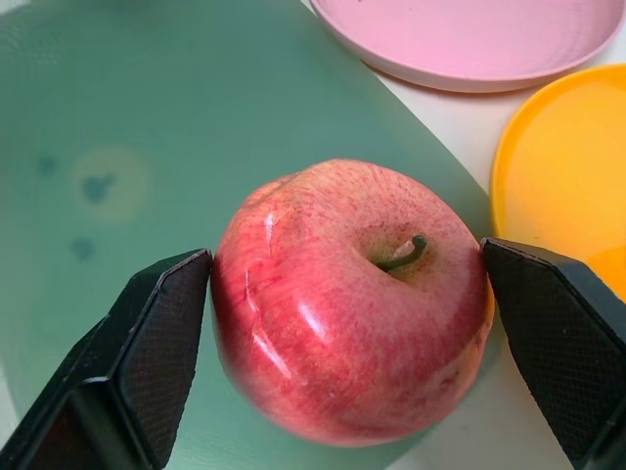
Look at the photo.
How much is the width of the red-pink apple?
2.6 in
distance from camera to the red-pink apple?
3.1 in
